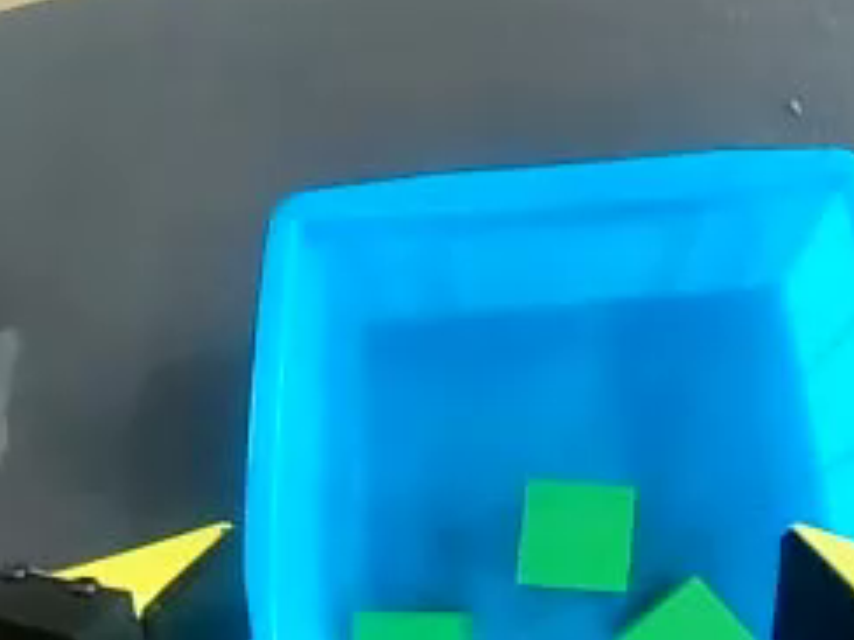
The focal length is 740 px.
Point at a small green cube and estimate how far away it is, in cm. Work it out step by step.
Pixel: (572, 522)
Edge pixels: (524, 532), (632, 541)
Size in pixels = √((632 - 524)² + (541 - 532)²) = 108 px
Actual size ≈ 2.9 cm
Distance = focal length × actual size / size in pixels = 740 × 2.9 / 108 = 19.9 cm
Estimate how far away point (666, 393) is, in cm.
23.6
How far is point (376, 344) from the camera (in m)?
0.245
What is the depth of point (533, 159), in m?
0.285
